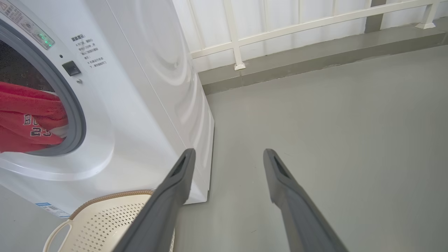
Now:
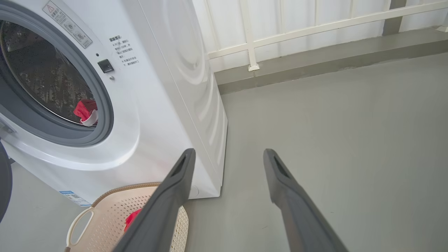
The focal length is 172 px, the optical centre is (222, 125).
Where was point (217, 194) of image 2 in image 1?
[204, 199]
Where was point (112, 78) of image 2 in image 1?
[80, 81]
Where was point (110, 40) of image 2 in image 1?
[73, 39]
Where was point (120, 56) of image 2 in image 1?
[85, 57]
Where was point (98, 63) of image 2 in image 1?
[63, 65]
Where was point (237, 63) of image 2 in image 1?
[222, 62]
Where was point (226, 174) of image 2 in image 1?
[214, 177]
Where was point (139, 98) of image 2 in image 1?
[110, 103]
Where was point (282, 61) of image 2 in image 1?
[268, 59]
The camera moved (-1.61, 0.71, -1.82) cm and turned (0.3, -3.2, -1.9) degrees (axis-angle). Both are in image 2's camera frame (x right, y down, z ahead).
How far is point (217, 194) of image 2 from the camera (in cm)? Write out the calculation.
Match in image 1: (204, 199)
Lens distortion: small
Corrected for the turn = (204, 199) rotated by (-0.3, 3.2, 1.9) degrees = (211, 199)
Disparity in x = 211 − 217 = -6 px, too small to triangulate
Depth ≈ 48.7 cm
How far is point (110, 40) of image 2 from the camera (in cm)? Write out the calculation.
Match in image 1: (73, 39)
Lens distortion: too large to triangulate
Depth ≈ 24.7 cm
